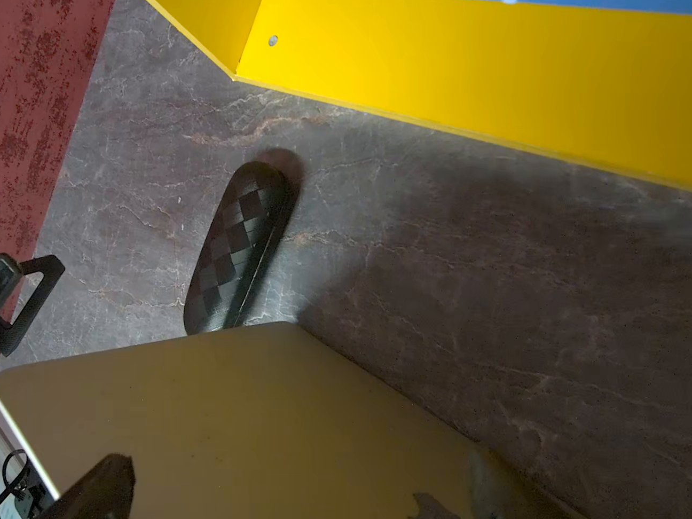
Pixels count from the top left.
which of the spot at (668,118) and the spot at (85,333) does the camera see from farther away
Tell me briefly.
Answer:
The spot at (85,333) is the farther one.
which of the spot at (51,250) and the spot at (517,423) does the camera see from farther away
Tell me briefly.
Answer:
The spot at (51,250) is the farther one.
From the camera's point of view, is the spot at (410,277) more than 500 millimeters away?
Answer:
No
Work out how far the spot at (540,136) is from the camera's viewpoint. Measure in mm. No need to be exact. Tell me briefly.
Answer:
The depth is 256 millimeters.
